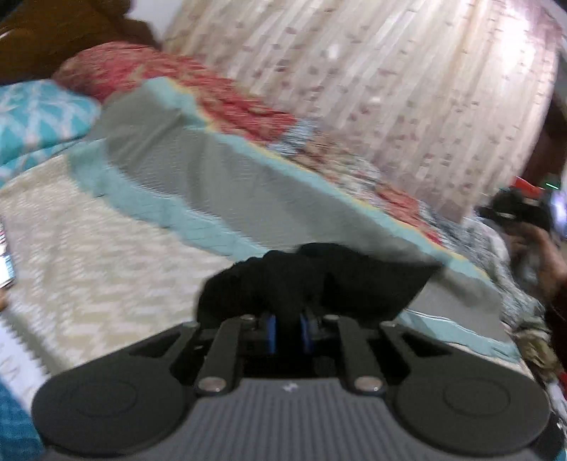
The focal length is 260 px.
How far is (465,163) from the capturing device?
4.198 ft

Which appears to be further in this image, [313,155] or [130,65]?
[313,155]

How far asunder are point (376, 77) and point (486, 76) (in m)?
0.774

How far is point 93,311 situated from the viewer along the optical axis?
0.197m

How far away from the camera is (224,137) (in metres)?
0.611

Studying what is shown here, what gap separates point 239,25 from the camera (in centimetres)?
94.7

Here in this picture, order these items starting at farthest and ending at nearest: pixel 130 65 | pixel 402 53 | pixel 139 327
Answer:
pixel 402 53 → pixel 130 65 → pixel 139 327

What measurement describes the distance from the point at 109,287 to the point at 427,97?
5.035 feet

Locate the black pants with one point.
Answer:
(312, 284)

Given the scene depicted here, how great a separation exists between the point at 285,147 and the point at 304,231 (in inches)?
15.81

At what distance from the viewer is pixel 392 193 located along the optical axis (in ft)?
3.537

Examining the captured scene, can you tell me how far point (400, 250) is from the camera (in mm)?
648

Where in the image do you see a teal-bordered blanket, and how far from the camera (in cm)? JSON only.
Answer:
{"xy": [198, 170], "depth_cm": 52.0}

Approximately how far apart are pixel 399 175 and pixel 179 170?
3.990 feet

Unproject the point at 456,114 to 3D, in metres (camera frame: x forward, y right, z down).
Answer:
(1.146, 0.942, -0.734)

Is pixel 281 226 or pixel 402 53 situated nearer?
pixel 281 226

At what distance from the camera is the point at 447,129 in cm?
119.4

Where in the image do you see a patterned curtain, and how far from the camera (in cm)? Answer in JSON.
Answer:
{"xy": [390, 89], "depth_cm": 111.5}

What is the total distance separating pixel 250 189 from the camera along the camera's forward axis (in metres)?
0.570

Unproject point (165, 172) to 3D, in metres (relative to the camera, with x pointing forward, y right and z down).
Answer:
(0.478, -0.252, -0.144)
